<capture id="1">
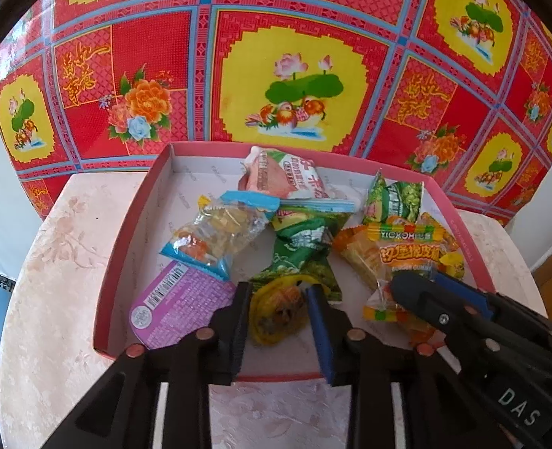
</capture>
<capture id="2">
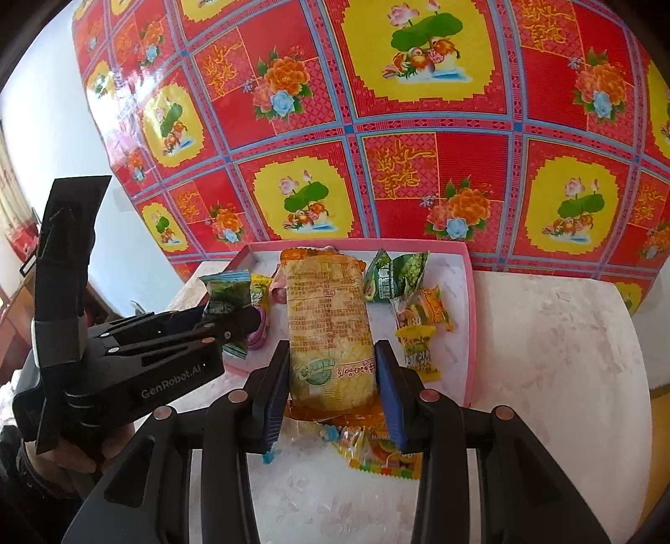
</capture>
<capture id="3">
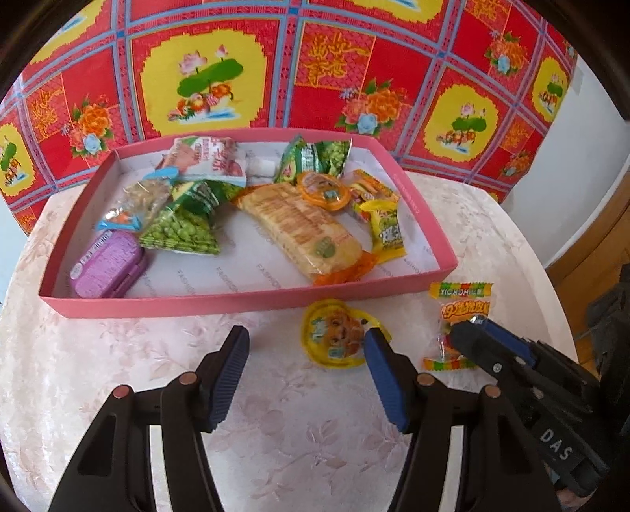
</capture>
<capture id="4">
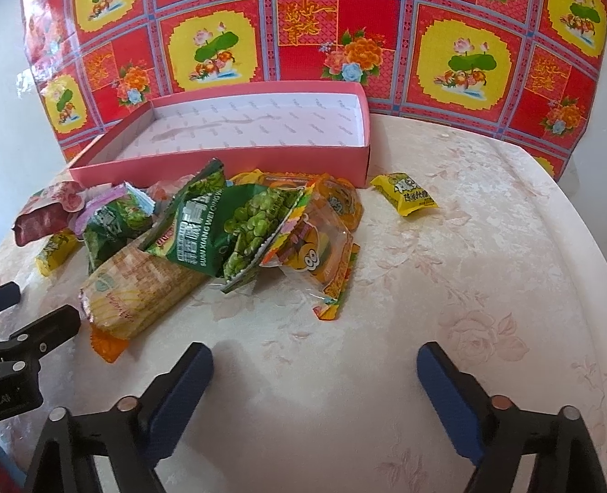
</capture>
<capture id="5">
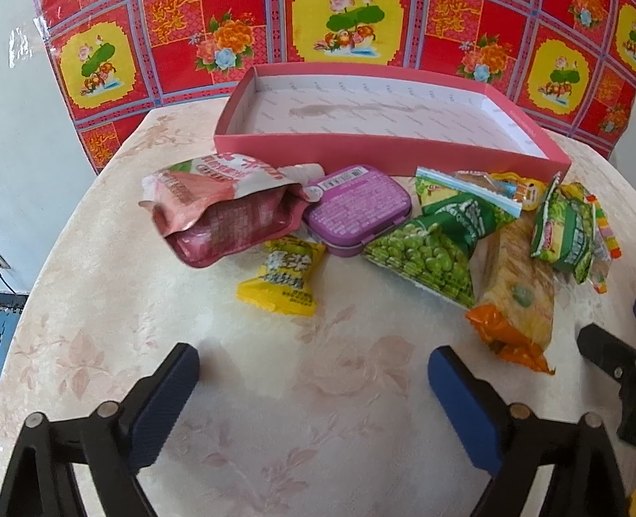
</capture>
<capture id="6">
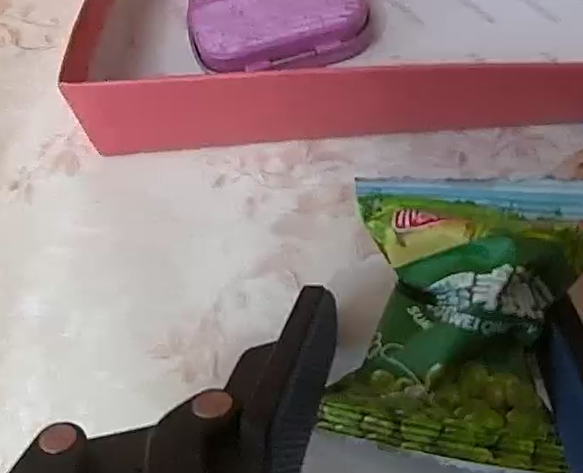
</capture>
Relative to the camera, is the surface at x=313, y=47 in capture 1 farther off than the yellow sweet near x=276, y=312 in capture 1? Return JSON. {"answer": true}
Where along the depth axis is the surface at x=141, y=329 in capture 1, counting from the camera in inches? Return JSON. {"answer_in": 3.8}
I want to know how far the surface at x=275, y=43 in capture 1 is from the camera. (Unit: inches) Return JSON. {"answer_in": 5.1}
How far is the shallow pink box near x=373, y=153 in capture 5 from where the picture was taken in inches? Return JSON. {"answer_in": 6.9}
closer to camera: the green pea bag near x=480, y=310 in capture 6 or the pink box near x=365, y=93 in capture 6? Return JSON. {"answer": "green pea bag"}
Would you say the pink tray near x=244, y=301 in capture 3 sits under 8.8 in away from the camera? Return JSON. {"answer": true}
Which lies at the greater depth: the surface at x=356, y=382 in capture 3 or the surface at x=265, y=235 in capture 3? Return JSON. {"answer": "surface at x=265, y=235 in capture 3"}
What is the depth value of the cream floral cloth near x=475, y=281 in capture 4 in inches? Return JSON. {"answer_in": 5.4}
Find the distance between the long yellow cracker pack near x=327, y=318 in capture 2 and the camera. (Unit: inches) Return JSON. {"answer_in": 4.7}
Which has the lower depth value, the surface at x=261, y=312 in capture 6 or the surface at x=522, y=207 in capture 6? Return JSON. {"answer": "surface at x=522, y=207 in capture 6"}
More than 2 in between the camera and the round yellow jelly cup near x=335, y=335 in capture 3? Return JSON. {"answer": true}
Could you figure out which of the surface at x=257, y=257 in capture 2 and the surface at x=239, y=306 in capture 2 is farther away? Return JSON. {"answer": "surface at x=257, y=257 in capture 2"}
